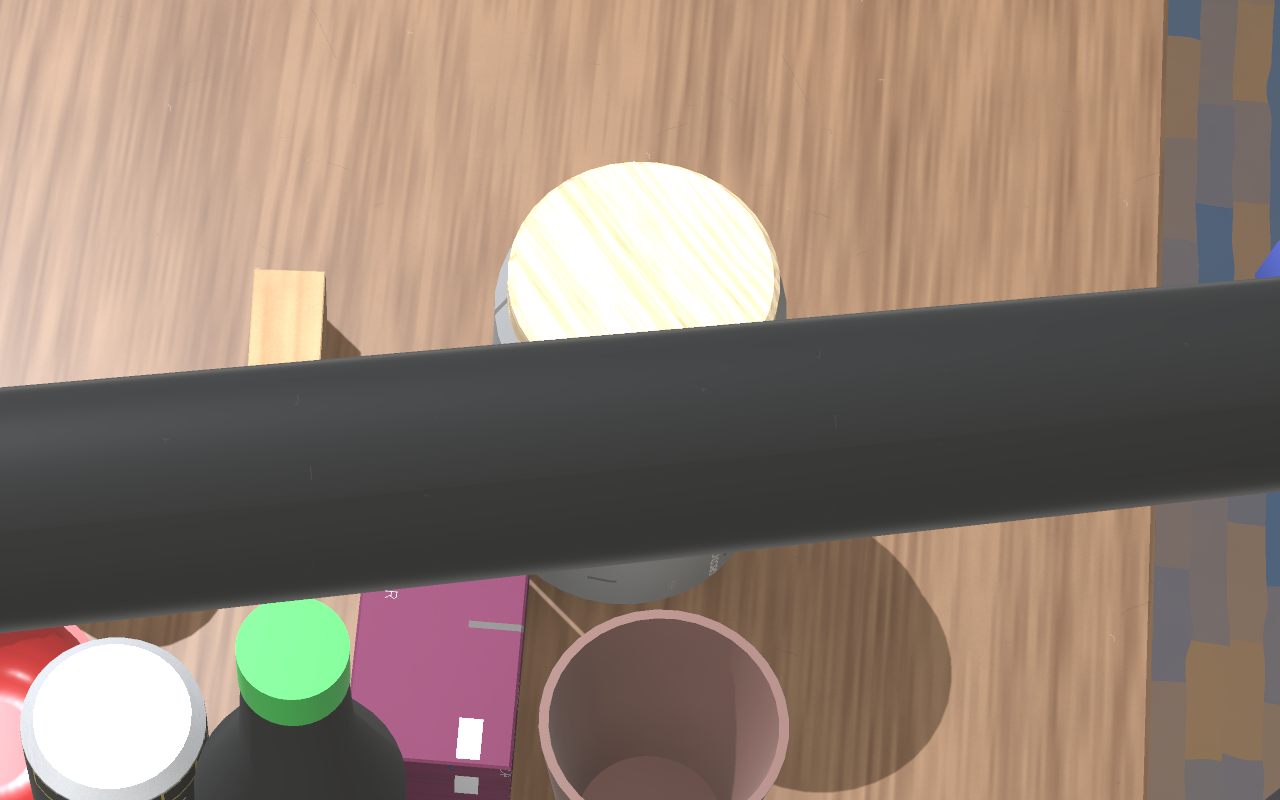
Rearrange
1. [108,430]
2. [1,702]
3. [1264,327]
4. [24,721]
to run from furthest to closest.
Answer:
[1,702] → [24,721] → [1264,327] → [108,430]

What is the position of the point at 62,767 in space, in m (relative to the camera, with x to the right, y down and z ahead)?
(-0.164, 0.104, 1.125)

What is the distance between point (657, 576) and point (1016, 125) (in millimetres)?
232

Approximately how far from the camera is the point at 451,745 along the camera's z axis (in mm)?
1225

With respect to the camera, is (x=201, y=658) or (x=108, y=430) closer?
(x=108, y=430)

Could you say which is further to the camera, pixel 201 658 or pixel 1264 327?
pixel 201 658

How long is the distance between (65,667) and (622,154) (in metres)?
0.337

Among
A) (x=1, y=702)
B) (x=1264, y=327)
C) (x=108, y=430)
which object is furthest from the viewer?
(x=1, y=702)

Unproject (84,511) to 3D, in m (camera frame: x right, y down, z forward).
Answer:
(-0.104, 0.021, 0.745)

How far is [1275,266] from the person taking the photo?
2.914ft

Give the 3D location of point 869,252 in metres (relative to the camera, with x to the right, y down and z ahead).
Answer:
(0.079, -0.051, 1.375)

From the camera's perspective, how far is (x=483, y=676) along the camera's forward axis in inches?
48.67

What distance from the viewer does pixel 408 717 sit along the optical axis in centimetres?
122.8

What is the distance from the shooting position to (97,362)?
1338 millimetres

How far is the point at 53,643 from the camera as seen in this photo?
1.270 m

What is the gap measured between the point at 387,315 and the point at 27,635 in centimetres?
17.2

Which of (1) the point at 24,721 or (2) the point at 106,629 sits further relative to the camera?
(2) the point at 106,629

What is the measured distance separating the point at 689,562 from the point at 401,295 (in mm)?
150

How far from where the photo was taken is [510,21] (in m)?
1.412

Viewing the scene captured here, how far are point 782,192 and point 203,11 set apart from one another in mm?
216

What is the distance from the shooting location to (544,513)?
2.571ft

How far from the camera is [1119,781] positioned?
4.219ft

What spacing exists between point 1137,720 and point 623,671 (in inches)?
7.12
